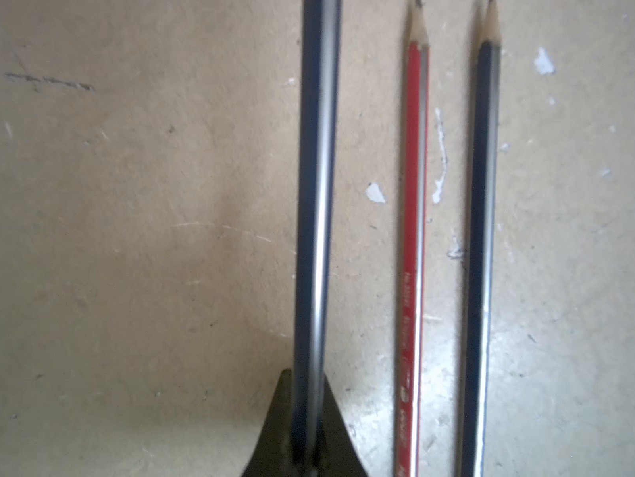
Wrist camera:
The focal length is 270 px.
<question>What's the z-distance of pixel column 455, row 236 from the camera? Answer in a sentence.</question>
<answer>The distance from the camera to pixel column 455, row 236 is 9.8 cm.</answer>
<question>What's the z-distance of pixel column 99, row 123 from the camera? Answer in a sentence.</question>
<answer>The distance from the camera to pixel column 99, row 123 is 8.9 cm.</answer>
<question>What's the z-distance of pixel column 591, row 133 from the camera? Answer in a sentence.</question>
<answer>The distance from the camera to pixel column 591, row 133 is 10.0 cm.</answer>
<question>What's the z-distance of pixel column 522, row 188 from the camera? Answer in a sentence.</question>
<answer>The distance from the camera to pixel column 522, row 188 is 9.9 cm.</answer>
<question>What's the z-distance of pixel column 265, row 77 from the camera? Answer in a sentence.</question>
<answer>The distance from the camera to pixel column 265, row 77 is 9.1 cm.</answer>
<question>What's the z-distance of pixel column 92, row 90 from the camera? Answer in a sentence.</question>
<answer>The distance from the camera to pixel column 92, row 90 is 8.8 cm.</answer>
